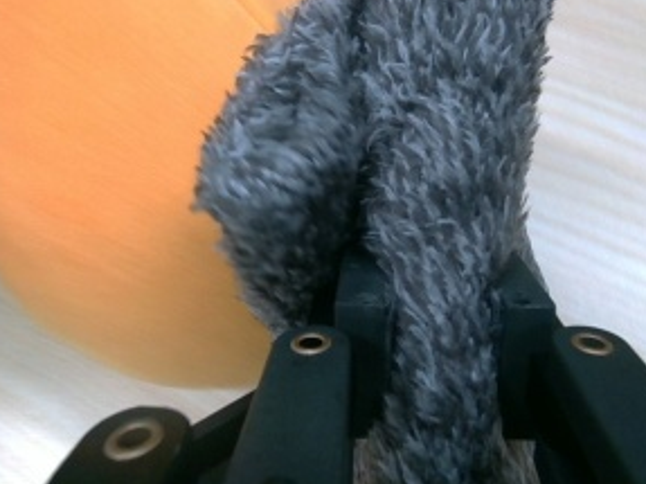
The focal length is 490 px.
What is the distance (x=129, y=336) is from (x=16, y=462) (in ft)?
0.243

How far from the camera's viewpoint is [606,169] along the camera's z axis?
18.8 cm

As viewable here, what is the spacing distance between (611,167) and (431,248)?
153mm

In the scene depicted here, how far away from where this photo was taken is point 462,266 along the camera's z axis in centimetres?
7.7

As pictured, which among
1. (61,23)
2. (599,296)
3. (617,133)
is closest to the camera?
(61,23)

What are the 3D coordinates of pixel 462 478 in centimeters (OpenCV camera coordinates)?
(2.2, 3.7, 7.5)

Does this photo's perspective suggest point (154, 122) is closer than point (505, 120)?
No

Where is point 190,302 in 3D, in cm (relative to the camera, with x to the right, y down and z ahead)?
(-2.9, 1.3, 11.3)

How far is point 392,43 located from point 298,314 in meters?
0.051

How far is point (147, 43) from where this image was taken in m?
0.120

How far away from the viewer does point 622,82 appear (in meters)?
0.205

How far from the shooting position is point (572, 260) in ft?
0.571

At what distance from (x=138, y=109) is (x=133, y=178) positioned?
0.078 feet

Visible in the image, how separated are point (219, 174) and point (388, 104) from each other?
3.0 cm

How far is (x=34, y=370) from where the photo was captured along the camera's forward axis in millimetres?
180

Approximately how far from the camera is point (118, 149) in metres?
0.125

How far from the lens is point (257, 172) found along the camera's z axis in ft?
0.264

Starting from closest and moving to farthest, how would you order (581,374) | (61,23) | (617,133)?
1. (581,374)
2. (61,23)
3. (617,133)

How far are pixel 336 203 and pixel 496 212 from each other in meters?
0.027

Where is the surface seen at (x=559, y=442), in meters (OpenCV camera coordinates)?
(0.032, 0.028, 0.064)

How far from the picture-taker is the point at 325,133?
81 mm

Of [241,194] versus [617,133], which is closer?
[241,194]

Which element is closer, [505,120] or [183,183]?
[505,120]
